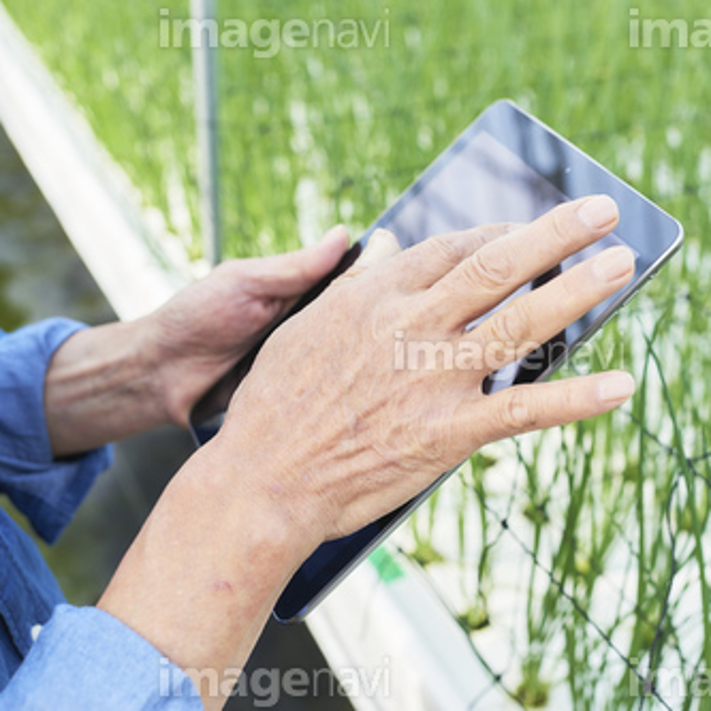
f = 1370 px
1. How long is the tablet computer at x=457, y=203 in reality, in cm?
20.5
